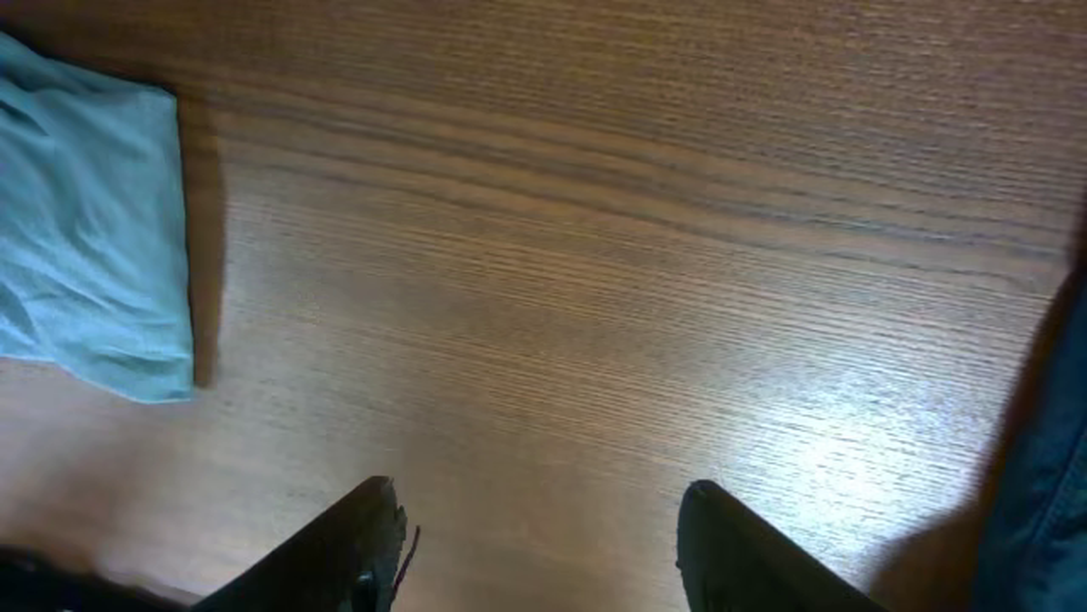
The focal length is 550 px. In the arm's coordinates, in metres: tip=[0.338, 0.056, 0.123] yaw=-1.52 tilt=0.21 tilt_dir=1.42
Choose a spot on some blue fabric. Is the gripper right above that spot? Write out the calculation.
Blue fabric: at (92, 204)
Where the gripper would land: (609, 267)
Error right in the picture ~ -0.213 m
Error up in the picture ~ 0.020 m
Picture right, in the arm's axes = (cos(yaw), sin(yaw)) = (cos(-1.52), sin(-1.52)) = (0.051, -0.999)
Picture up, in the arm's axes = (-sin(yaw), cos(yaw)) = (0.999, 0.051)
Move = error right * picture right + error up * picture up = -0.213 * (0.051, -0.999) + 0.020 * (0.999, 0.051) = (0.009, 0.214) m
Goal = tip + move = (0.338, 0.056) + (0.009, 0.214) = (0.347, 0.270) m
Distance to move = sqrt(0.009**2 + 0.214**2) = 0.214 m
Lined up (within 0.02 m)? 0.214 >= 0.02, so no
